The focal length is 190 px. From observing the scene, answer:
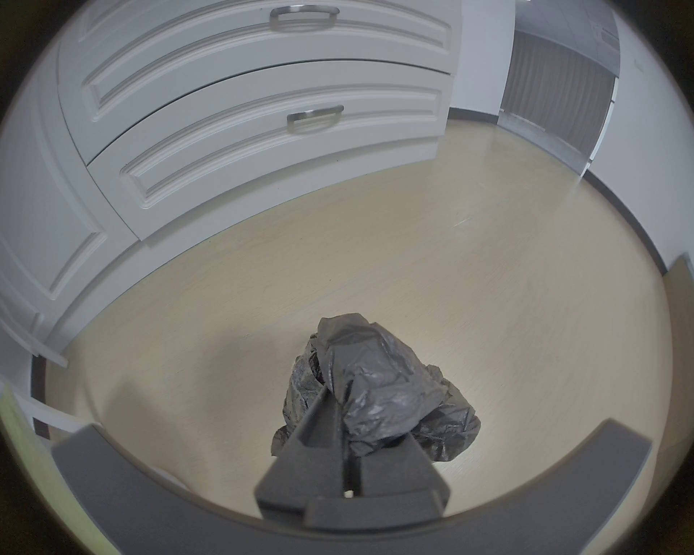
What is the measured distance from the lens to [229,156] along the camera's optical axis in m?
0.251

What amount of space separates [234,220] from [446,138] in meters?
0.939

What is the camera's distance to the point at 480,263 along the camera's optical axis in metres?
0.277

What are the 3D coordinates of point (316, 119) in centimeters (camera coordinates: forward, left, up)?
(27.8, 5.5, 28.8)

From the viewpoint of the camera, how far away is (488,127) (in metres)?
1.033

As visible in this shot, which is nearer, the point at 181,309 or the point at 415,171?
the point at 181,309

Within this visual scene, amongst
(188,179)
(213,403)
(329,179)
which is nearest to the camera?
(213,403)

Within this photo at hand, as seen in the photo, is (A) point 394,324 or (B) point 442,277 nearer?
(A) point 394,324

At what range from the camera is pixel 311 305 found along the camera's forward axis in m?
0.250

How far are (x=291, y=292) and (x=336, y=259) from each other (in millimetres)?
86

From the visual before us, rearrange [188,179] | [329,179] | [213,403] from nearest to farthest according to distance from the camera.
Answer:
[213,403] < [188,179] < [329,179]

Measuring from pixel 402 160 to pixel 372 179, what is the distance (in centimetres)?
12.7

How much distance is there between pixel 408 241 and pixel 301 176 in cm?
25.5

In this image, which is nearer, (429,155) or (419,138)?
(419,138)

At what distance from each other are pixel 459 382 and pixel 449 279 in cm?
14.7

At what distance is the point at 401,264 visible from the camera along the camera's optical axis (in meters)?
0.282

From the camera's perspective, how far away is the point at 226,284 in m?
0.276

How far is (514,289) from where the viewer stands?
24.6 cm

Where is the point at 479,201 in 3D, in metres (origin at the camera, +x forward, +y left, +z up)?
(0.383, -0.326, 0.185)

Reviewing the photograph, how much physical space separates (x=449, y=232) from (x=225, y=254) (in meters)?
0.424

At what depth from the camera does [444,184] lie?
0.423 m

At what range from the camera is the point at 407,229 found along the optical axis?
0.326m

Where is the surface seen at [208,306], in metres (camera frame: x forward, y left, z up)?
(0.254, 0.220, -0.047)
